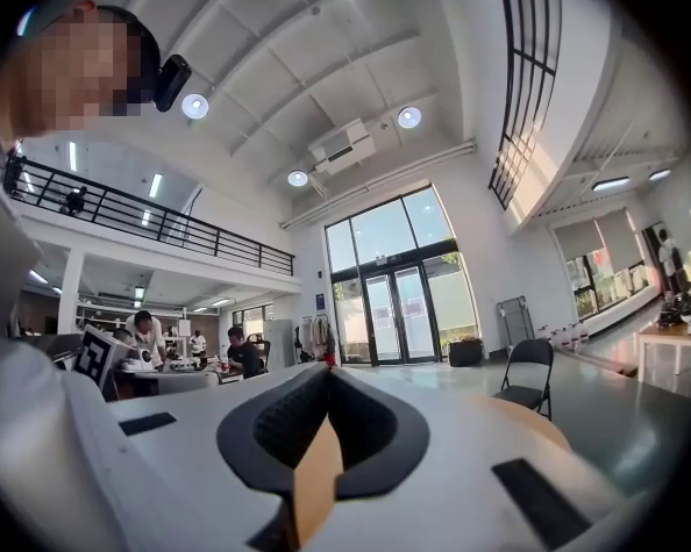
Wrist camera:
Q1. Tell me how far into the scene the spot at pixel 200,366 sits, measured from the camera.
A. 1.50 metres B. 0.93 metres
A1. A

Q2. Estimate how far from the lens the spot at pixel 387,226 is.
A. 2.72 metres B. 7.37 metres C. 4.48 metres
A2. C

Q3. So how far away from us is the spot at pixel 234,216 in this picture?
A. 2.46 metres B. 4.01 metres
A3. B

